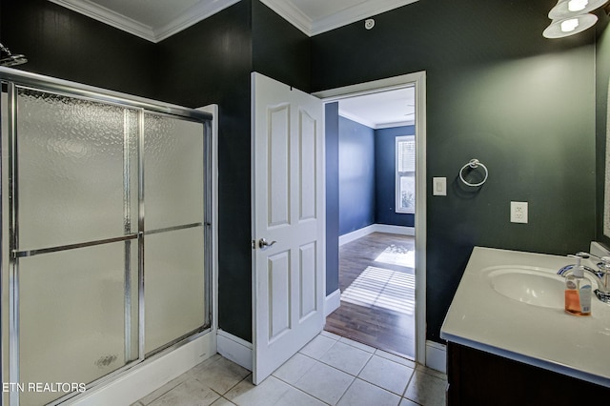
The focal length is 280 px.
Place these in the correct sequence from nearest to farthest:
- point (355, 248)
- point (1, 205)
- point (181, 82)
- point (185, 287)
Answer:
point (1, 205) < point (185, 287) < point (181, 82) < point (355, 248)

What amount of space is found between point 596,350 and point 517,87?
1.53m

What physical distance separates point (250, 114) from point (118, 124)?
31.8 inches

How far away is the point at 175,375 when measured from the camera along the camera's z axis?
1.95m

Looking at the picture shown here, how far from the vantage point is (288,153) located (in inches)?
82.2

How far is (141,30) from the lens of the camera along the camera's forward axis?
2568 mm

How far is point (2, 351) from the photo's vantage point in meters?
1.29

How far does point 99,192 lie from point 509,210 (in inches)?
96.4

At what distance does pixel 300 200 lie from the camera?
7.33ft

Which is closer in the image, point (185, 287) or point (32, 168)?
point (32, 168)

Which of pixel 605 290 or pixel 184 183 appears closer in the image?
pixel 605 290

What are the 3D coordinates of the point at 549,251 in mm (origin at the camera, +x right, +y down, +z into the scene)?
(1421, 280, 1646)

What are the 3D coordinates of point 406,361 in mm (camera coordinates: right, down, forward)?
(751, 1175, 2096)

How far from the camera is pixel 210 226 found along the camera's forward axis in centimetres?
224

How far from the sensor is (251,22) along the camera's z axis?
1974 millimetres

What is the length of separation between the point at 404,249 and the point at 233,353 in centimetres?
407

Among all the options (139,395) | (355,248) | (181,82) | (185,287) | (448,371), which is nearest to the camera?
(448,371)

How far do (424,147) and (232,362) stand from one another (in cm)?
211

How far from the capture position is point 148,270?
1880 mm

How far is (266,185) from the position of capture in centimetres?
190

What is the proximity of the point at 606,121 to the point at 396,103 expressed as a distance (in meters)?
3.92

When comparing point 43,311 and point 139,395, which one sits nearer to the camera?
point 43,311

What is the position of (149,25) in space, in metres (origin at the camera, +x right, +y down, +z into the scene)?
(-1.40, -1.60, 2.54)
